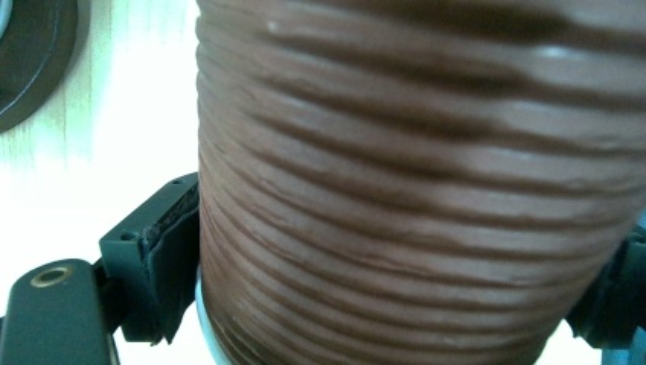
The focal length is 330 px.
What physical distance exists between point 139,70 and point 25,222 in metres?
0.075

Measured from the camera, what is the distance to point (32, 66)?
0.120 meters

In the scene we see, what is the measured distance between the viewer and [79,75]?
0.432ft

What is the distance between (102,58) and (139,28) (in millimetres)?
19

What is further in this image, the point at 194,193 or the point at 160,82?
the point at 160,82

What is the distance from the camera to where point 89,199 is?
132 mm

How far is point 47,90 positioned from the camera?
127 mm

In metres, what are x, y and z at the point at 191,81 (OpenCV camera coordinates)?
(-0.054, -0.042, 0.136)

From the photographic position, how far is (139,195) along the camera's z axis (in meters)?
0.134

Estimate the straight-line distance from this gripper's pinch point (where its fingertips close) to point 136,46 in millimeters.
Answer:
106

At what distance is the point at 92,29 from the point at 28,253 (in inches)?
3.66

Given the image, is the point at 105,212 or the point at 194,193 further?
the point at 105,212

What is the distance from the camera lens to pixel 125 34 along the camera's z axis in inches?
5.24

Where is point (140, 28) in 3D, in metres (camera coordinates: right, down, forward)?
(-0.074, -0.063, 0.134)

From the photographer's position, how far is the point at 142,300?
0.063 m

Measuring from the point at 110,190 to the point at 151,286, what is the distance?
0.296ft

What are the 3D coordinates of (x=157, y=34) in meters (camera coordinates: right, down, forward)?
(-0.068, -0.061, 0.134)

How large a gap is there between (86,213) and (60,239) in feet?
0.047

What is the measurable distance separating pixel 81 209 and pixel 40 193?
1.7 centimetres

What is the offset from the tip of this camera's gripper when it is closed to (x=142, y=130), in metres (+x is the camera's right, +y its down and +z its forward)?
(-0.083, -0.023, 0.023)

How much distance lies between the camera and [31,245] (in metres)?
0.130

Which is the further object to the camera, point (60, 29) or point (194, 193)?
point (60, 29)

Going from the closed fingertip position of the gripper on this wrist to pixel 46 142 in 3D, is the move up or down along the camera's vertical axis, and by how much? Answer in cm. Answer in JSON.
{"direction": "up", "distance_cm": 1.8}

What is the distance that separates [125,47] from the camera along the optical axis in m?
0.133

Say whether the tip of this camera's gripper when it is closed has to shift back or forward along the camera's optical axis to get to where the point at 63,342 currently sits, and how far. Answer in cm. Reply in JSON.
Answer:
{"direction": "back", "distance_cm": 6.9}
